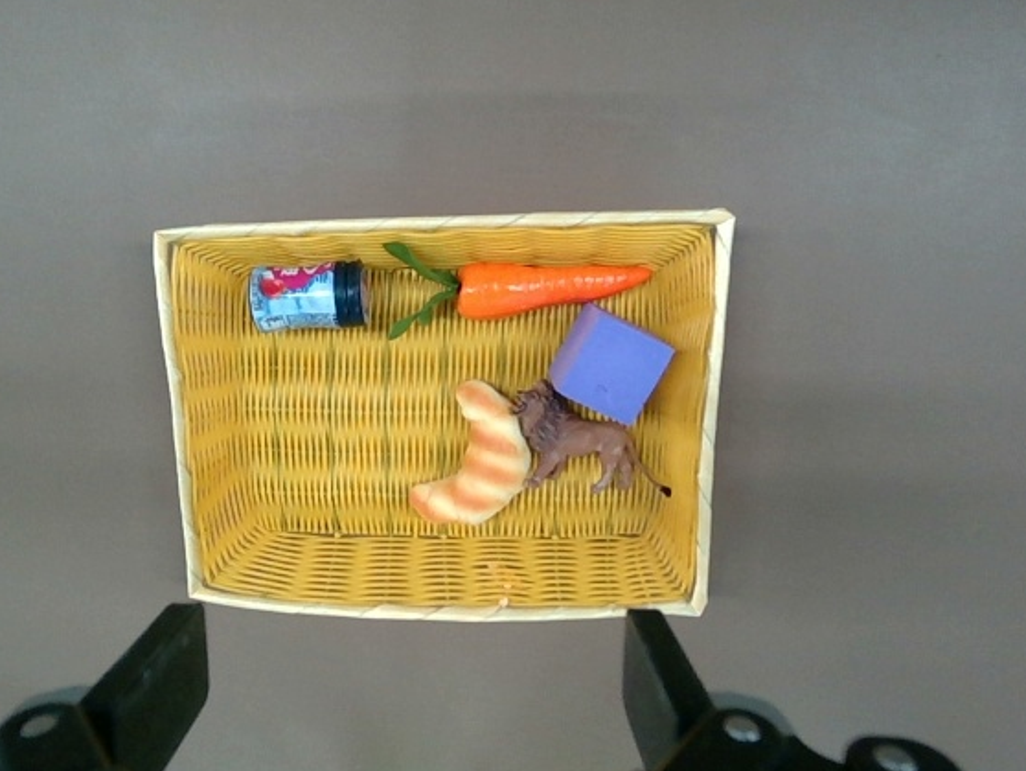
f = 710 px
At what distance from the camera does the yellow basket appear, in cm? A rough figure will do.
Roughly 47 centimetres.
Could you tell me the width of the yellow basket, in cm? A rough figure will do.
Roughly 38 centimetres.
